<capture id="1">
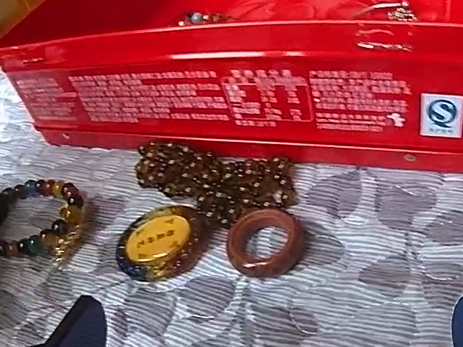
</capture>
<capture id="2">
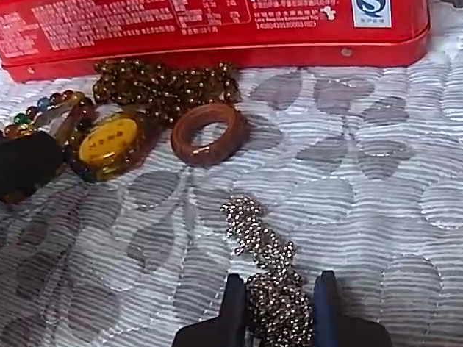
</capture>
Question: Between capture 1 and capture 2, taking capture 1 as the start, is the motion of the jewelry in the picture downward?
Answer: no

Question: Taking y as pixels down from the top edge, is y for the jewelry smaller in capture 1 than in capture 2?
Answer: no

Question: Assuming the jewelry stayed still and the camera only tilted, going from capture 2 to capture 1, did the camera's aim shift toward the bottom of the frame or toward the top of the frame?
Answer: toward the top of the frame

